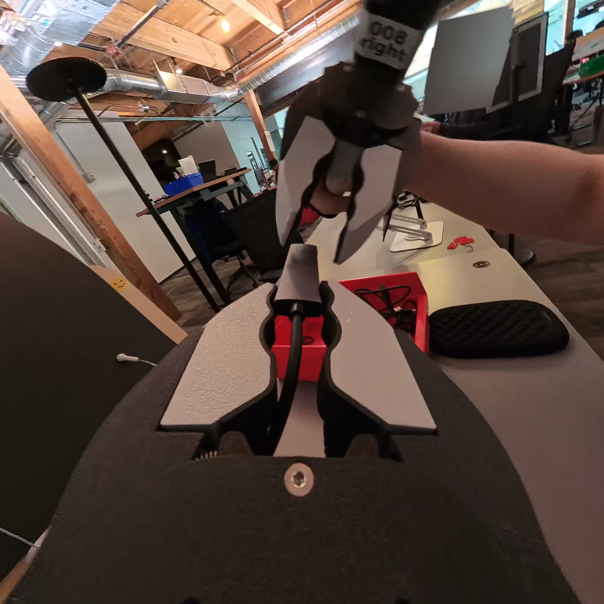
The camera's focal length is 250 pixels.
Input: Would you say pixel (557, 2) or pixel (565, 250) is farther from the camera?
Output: Pixel (557, 2)
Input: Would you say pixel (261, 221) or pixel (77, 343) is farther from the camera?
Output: Pixel (261, 221)
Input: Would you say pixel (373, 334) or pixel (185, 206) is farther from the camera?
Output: Pixel (185, 206)
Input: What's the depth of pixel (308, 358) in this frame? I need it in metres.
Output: 0.43 meters
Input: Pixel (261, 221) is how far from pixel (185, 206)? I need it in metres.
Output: 1.92 meters
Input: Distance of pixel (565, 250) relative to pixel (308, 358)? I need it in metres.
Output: 2.12 meters
